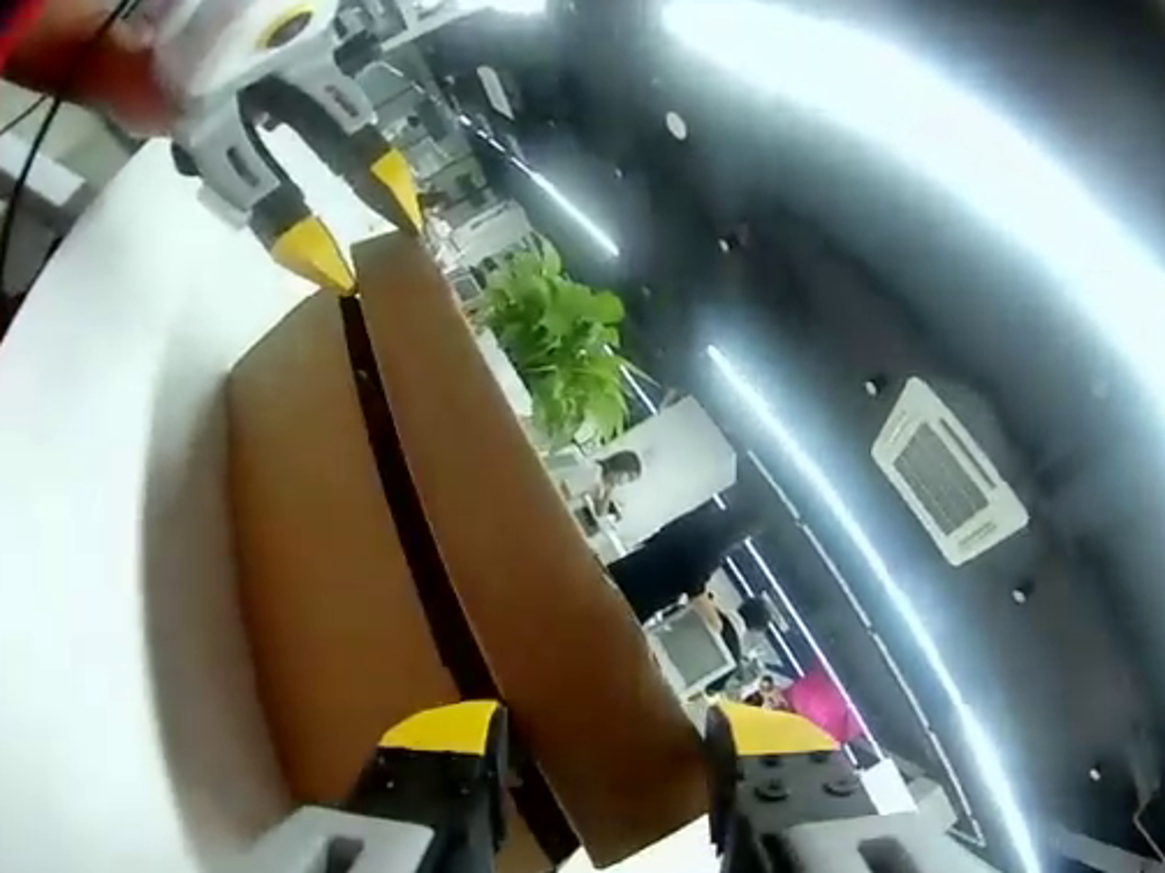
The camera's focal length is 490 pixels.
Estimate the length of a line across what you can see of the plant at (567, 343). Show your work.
Actual size ≈ 19.8 cm
Opposite edges: (516, 370), (623, 314)
Apparent size = sqrt((623 - 516)^2 + (370 - 314)^2) = 121 px
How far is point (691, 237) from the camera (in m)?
3.433
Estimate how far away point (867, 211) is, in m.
1.803
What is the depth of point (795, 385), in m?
3.413
